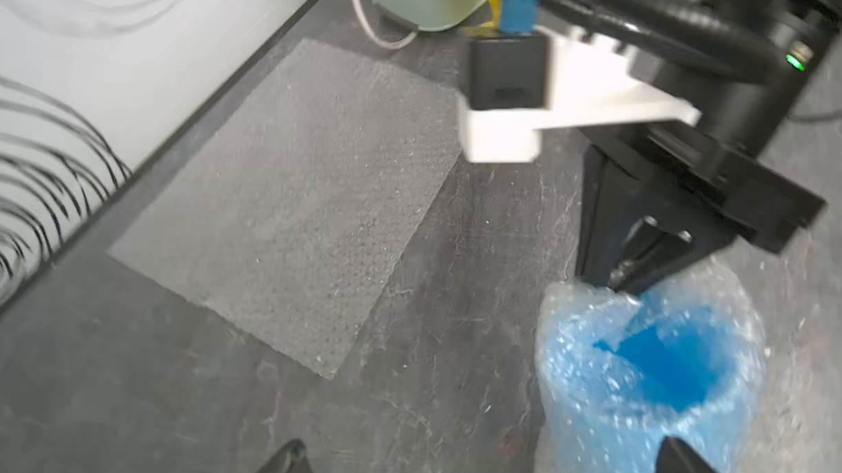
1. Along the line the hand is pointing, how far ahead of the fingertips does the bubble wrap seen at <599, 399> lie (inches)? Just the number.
2.7
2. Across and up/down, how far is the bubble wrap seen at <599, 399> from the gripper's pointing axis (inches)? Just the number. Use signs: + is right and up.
(1.9, -2.6)
